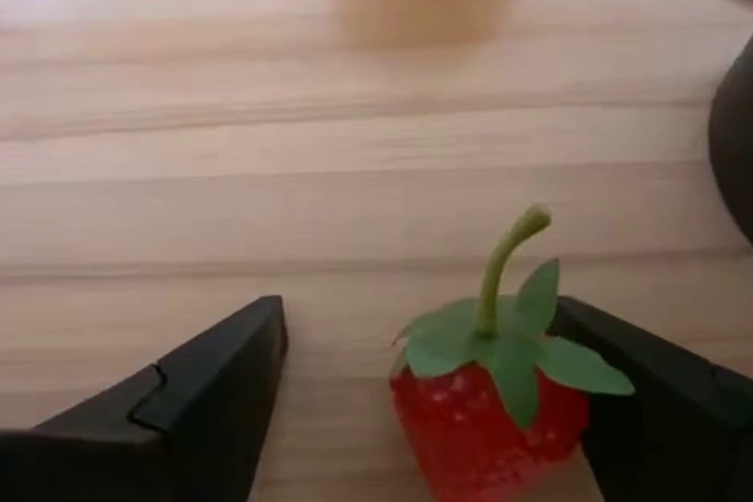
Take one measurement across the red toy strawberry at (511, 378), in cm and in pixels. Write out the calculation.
True size ≈ 2.7 cm
Opposite edges: (444, 308), (575, 445)
Size in the image = √((575 − 444)² + (445 − 308)²) = 190 px
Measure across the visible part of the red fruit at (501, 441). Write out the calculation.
True size ≈ 2.5 cm
Opposite edges: (410, 441), (577, 441)
Size in the image = 577 − 410 = 167 px
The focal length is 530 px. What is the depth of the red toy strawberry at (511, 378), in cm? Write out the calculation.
Distance from the camera = focal length × true size ÷ size in the image = 530 × 2.7 ÷ 190 = 7.5 cm
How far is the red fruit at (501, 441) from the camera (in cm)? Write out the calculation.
Distance from the camera = focal length × true size ÷ size in the image = 530 × 2.5 ÷ 167 = 7.9 cm
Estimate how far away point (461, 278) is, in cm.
11.2
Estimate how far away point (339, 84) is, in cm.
12.8
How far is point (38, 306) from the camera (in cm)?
10.8
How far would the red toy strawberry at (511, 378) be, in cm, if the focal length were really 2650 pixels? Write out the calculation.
Distance from the camera = focal length × true size ÷ size in the image = 2650 × 2.7 ÷ 190 = 37.7 cm
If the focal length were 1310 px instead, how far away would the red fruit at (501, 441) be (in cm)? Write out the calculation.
Distance from the camera = focal length × true size ÷ size in the image = 1310 × 2.5 ÷ 167 = 19.6 cm
